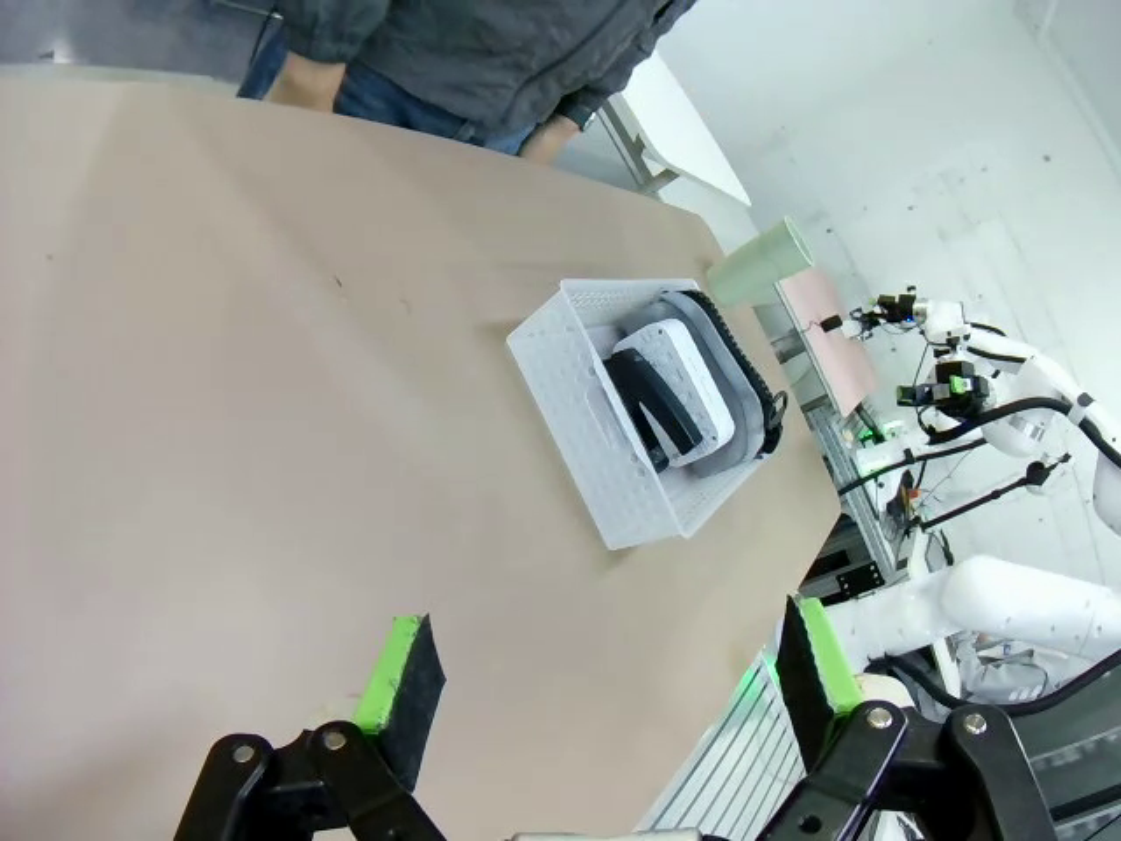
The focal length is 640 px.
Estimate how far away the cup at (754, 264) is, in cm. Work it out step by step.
Physical size ~ 7.9 cm
Edge pixels: (741, 245), (770, 287)
Size in the image = sqrt((770 - 741)**2 + (287 - 245)**2) = 51 px
Distance from the camera = focal length * physical size / size in the image = 640 * 7.9 / 51 = 99.1 cm
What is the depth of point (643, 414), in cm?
60.4
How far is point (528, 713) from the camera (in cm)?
37.3
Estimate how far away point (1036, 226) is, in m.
2.080
